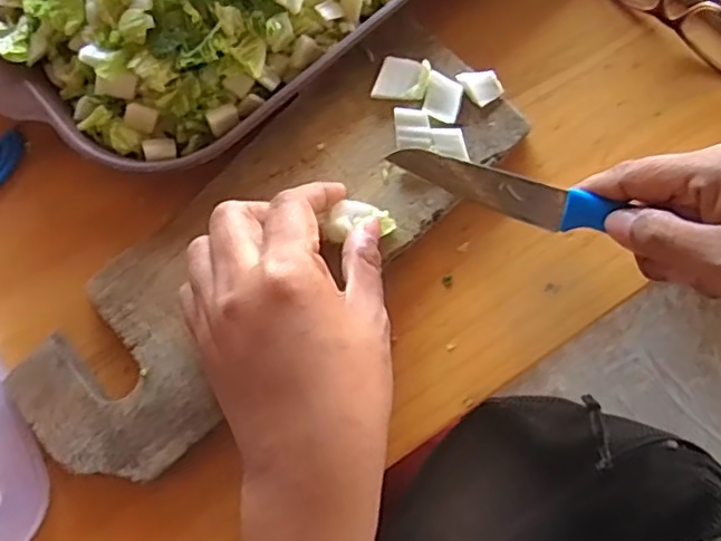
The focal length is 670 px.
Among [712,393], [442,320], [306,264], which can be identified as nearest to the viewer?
[306,264]

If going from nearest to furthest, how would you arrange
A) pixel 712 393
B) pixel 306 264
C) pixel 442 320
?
pixel 306 264 → pixel 442 320 → pixel 712 393

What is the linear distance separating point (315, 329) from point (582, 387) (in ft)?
2.810

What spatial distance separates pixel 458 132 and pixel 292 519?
0.614 feet

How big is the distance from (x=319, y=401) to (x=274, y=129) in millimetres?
153

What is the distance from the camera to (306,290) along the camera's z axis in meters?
0.261

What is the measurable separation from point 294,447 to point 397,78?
0.185m

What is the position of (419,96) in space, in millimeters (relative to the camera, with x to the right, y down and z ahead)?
(31, -91, 337)

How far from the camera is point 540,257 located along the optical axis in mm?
333

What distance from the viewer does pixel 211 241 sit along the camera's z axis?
0.972ft

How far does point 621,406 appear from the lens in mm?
1018

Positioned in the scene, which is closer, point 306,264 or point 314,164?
point 306,264

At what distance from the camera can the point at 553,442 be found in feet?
1.378

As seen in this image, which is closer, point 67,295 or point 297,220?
point 297,220

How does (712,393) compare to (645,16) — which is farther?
(712,393)

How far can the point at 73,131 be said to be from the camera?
0.343m

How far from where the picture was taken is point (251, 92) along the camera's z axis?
13.46 inches

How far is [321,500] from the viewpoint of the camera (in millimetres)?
261

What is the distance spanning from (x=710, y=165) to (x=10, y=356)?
1.090 ft

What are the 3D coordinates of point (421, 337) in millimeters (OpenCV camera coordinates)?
(31, 31, 332)

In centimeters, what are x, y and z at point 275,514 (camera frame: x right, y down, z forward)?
(-2.9, 8.7, 26.7)

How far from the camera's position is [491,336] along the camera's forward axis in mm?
330

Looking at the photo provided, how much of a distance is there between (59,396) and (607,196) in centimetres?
26.2
